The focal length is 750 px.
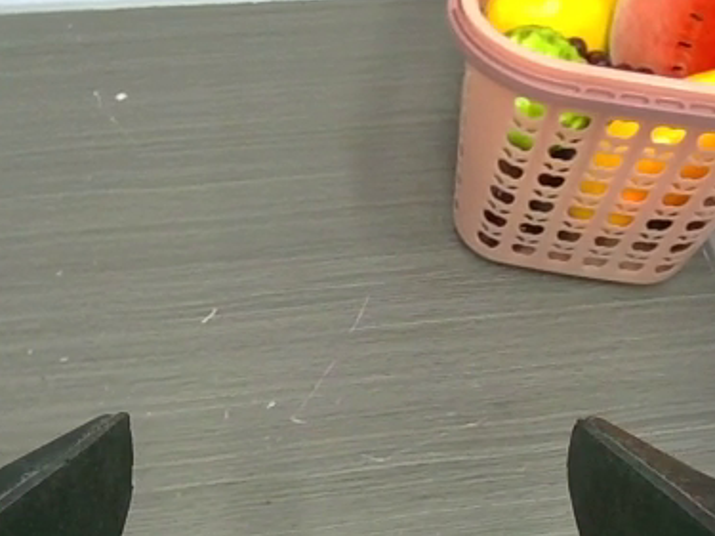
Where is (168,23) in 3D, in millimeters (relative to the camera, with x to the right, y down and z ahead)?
(-152, -195, 622)

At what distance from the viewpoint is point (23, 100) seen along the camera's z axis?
564 mm

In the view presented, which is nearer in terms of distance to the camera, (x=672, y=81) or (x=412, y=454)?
(x=672, y=81)

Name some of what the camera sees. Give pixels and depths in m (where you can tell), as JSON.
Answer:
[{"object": "yellow fruit", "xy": [550, 6], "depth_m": 0.552}, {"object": "pink basket", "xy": [616, 201], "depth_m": 0.404}, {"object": "green fruit", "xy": [538, 46]}]

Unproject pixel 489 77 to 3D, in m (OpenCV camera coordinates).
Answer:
(0.060, -0.086, 0.351)

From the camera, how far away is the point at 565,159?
15.22 inches

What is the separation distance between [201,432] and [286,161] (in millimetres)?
211

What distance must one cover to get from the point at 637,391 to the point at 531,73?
206 millimetres

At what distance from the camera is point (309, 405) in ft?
1.394

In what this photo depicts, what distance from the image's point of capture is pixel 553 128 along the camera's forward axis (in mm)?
369

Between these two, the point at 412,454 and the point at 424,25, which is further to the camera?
the point at 424,25

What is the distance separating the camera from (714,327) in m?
0.467

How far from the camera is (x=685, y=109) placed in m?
0.333

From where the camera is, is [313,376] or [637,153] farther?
[313,376]

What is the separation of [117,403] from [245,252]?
127mm

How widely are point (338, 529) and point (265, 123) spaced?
1.001ft

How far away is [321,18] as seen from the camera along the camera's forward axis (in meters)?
0.634

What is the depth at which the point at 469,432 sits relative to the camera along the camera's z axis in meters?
0.418
